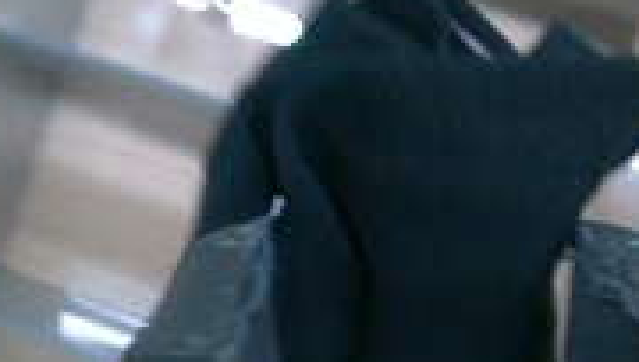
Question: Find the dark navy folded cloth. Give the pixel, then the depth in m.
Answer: (427, 278), 0.103 m

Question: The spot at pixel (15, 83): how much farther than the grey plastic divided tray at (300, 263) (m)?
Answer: Not in view

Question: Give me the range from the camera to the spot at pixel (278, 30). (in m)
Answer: 0.210

